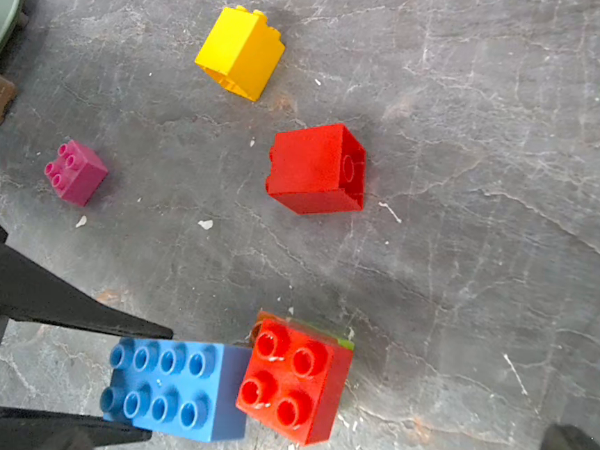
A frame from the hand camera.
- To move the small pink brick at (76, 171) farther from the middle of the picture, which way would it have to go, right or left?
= left
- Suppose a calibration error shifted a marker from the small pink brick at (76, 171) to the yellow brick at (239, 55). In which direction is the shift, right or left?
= right
